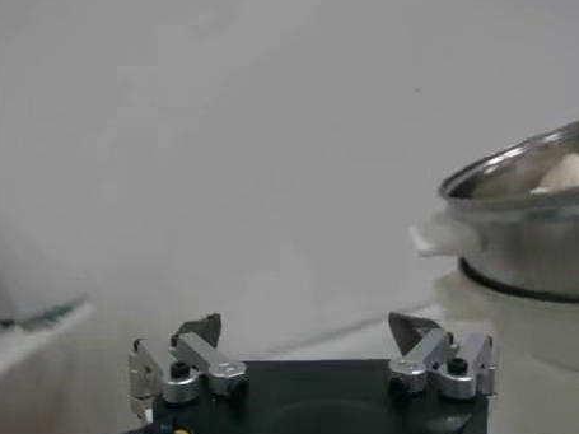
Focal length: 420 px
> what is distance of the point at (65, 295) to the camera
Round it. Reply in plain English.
0.74 metres.
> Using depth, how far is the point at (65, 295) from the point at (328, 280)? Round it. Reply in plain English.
That's roughly 0.47 metres.
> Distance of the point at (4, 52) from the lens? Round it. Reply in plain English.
The camera is 0.68 metres from the point at (4, 52).
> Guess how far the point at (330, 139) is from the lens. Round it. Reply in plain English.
Close to 0.65 metres.
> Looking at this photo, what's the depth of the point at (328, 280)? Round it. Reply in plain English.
Its depth is about 0.68 metres.
